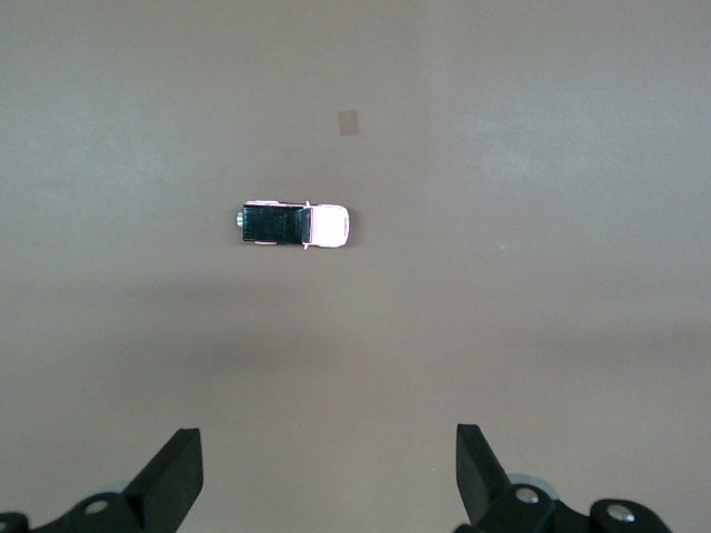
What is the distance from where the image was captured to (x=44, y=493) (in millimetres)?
611

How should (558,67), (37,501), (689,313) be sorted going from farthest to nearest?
(37,501) > (689,313) > (558,67)

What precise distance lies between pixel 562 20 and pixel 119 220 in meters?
0.599

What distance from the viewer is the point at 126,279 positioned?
56.4 centimetres

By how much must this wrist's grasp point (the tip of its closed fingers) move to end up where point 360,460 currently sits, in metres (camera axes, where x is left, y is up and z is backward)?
(-0.013, -0.199, -0.429)

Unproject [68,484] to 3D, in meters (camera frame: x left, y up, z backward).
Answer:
(0.414, -0.304, -0.609)

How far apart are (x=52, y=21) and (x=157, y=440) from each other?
55.1 cm

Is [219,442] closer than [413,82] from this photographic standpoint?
No

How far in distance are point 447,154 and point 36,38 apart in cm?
52.1

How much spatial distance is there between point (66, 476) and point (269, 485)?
0.953ft

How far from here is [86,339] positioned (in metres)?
0.577

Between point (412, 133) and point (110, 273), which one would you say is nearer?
point (412, 133)

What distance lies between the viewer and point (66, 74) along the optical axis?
527 mm

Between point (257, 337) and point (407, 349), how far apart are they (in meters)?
0.199

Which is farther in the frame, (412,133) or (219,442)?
(219,442)

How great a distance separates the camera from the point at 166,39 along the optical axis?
518mm

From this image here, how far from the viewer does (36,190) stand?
0.549m

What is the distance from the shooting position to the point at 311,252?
554 mm

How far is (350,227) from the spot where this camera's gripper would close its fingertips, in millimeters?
401

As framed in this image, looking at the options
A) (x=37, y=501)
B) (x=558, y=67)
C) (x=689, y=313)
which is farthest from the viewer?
(x=37, y=501)

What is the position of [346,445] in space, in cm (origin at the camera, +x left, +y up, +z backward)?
(1.8, -24.0, -59.1)

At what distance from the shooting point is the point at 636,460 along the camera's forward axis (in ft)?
1.914

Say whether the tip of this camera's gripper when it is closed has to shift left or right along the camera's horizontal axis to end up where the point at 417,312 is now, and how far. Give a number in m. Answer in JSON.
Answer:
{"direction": "right", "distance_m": 0.086}

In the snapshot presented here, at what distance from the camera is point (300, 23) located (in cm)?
51.2

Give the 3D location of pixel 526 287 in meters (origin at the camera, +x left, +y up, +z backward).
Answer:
(-0.215, -0.020, -0.552)

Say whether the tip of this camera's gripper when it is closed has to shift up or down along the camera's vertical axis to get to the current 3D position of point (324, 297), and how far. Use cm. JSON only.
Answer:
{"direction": "up", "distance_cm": 2.9}

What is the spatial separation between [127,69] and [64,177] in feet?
0.520
